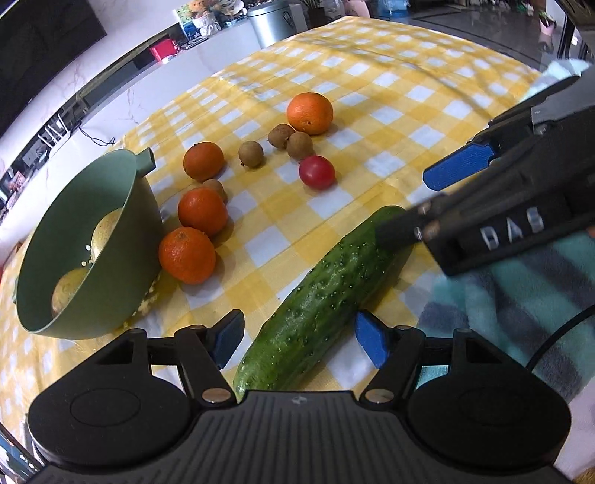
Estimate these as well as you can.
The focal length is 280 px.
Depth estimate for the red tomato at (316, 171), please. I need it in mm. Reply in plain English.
From the lens, the red tomato at (316, 171) is about 218mm away.
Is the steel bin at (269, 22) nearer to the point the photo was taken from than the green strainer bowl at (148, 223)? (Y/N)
N.
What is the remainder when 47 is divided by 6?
It is 5
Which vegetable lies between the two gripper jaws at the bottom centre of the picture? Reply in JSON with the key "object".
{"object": "cucumber"}
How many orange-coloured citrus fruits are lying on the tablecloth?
Four fruits
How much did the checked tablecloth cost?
The photo can't tell me what the tablecloth cost.
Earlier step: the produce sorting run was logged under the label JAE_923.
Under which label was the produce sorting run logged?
The produce sorting run was logged under the label JAE_923.
